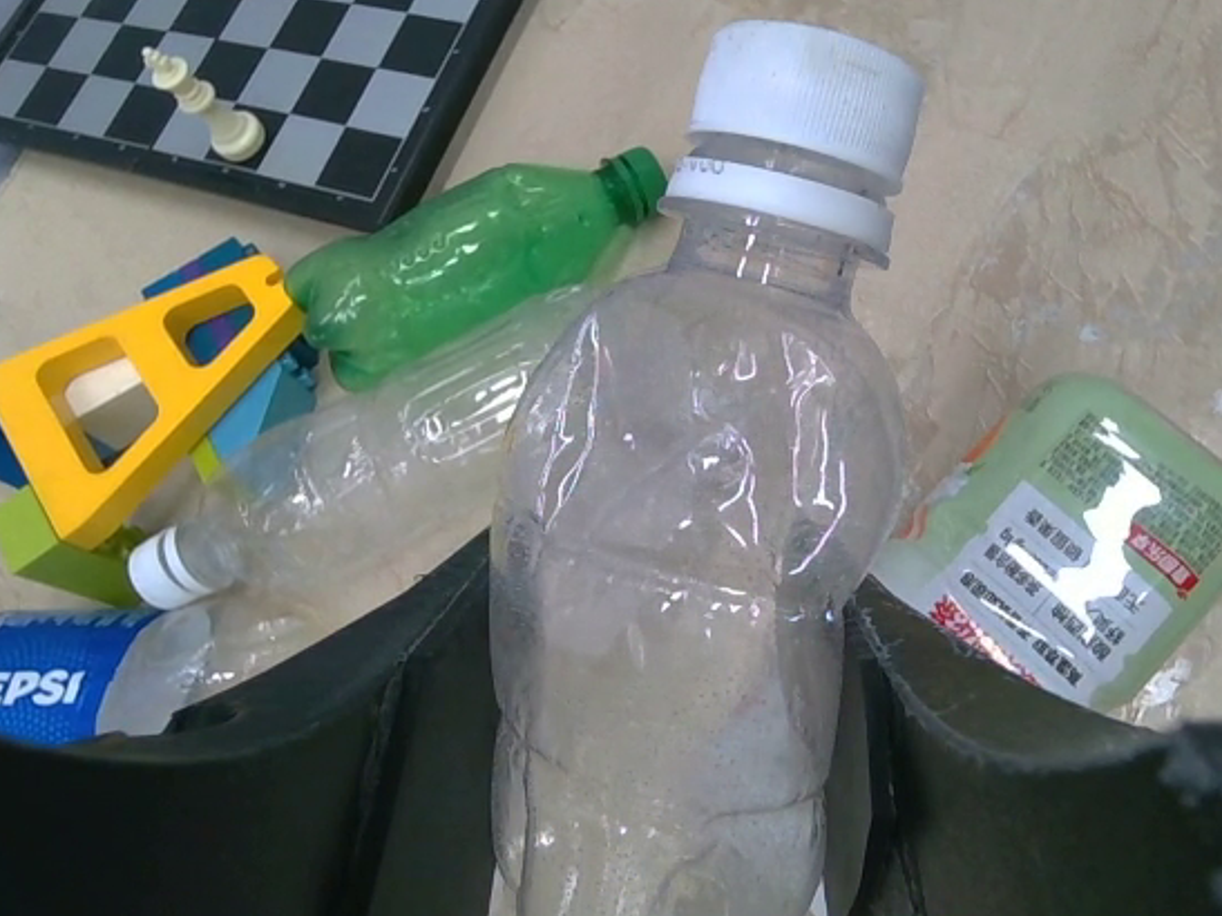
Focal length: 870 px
**Question:** Tell me the distance from the viewpoint to the green cap located at column 633, row 177.
**Answer:** approx. 37.4 centimeters

**Question:** Is the green cap located at column 633, row 177's width under 1.1 centimeters? (yes/no)
**Answer:** no

**Question:** How far back from the lens is the white cap located at column 161, row 579?
**Answer:** approx. 33.2 centimeters

